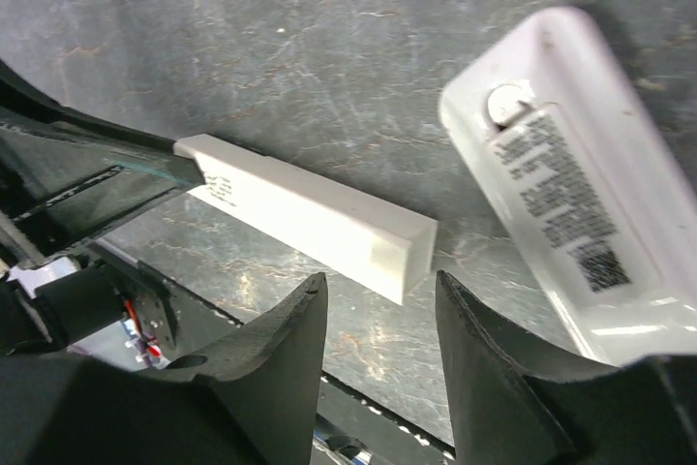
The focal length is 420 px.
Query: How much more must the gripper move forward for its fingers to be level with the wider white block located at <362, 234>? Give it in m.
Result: 0.020
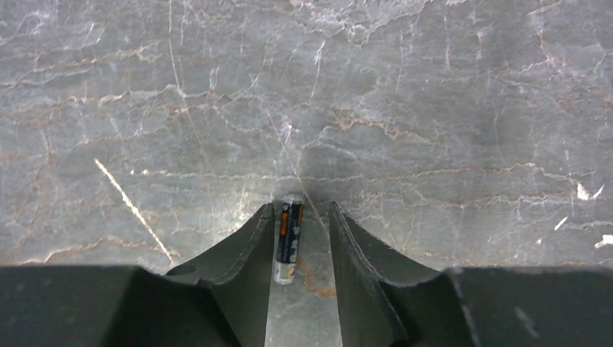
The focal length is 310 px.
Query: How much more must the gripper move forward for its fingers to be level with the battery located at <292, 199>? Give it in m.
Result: 0.007
